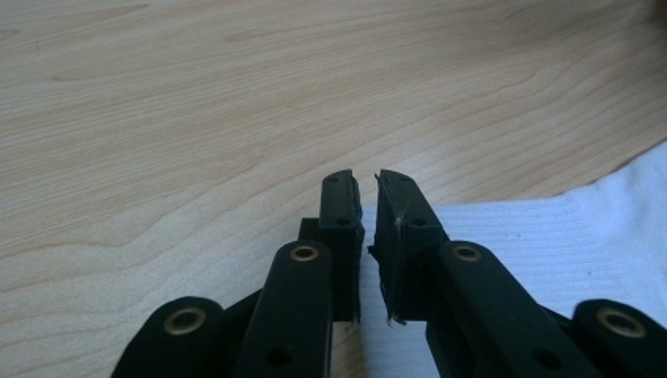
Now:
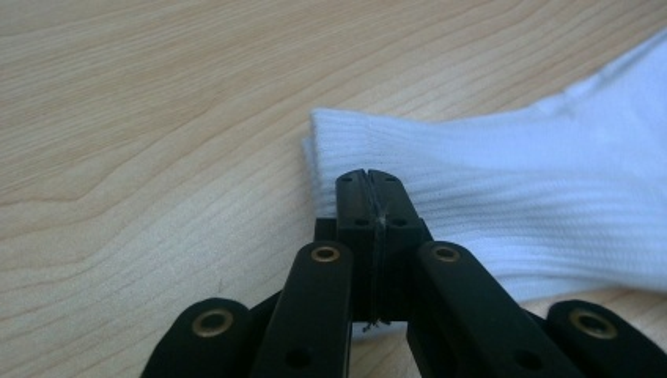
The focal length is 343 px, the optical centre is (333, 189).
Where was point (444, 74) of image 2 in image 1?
[478, 149]
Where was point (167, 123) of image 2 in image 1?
[215, 176]
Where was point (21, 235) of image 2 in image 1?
[65, 278]
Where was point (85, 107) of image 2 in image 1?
[137, 154]
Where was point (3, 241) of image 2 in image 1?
[48, 283]
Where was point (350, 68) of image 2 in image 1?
[390, 136]
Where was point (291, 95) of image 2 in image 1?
[335, 158]
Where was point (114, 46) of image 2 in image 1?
[167, 97]
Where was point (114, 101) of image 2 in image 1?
[164, 150]
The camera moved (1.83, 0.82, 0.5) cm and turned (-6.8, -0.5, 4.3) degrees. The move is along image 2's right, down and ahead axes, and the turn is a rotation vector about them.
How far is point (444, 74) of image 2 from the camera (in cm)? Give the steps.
In image 1: (478, 149)
Lens distortion: small
With the camera's turn undone = (478, 149) rotated by (6.8, 0.5, -4.3) degrees = (480, 95)
Shift in x = 480 - 444 = 36 px
Pixels from centre = 480 - 333 = 147 px
Depth = (focal length · move right - pixels from centre · move ahead) / shift = (343 · 1.83 - 147 · 0.5) / 36 = (627.69 - 73.5) / 36 = 554.19 / 36 = 15.4 cm
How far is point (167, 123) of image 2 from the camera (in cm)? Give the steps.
In image 1: (215, 176)
Lens distortion: small
With the camera's turn undone = (215, 176) rotated by (6.8, 0.5, -4.3) degrees = (215, 144)
Shift in x = 215 - 167 = 48 px
Pixels from centre = 215 - 333 = -118 px
Depth = (focal length · move right - pixels from centre · move ahead) / shift = (343 · 1.83 - (-118) · 0.5) / 48 = (627.69 - (-59)) / 48 = 686.69 / 48 = 14.3 cm
